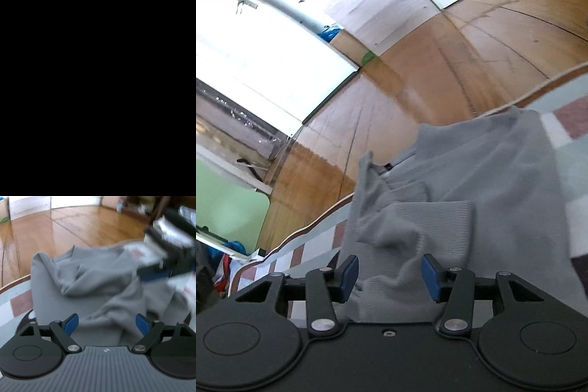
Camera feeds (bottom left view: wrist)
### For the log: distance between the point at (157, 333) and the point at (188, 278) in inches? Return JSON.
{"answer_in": 18.1}

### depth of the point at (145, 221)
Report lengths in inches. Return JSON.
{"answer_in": 28.9}

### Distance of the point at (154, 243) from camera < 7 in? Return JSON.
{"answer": false}

